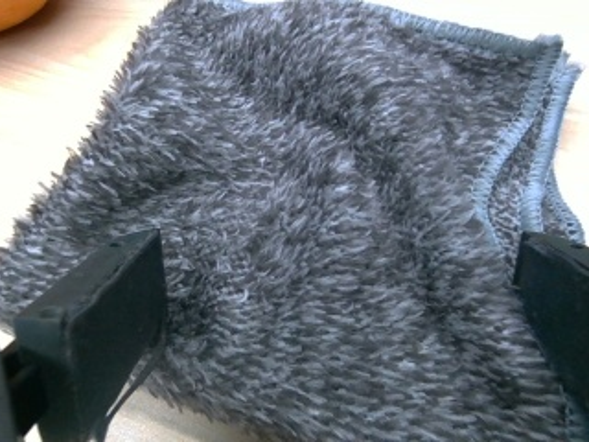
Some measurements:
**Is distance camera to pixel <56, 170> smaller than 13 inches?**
Yes

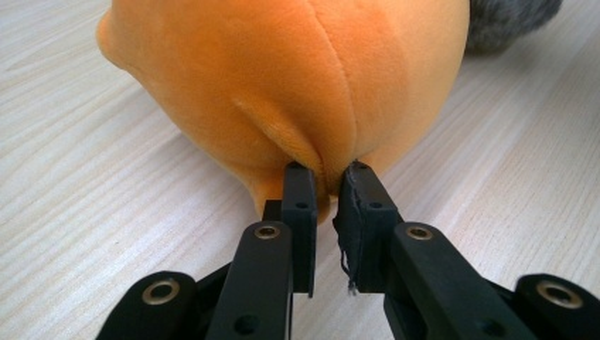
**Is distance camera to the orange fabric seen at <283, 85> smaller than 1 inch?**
No

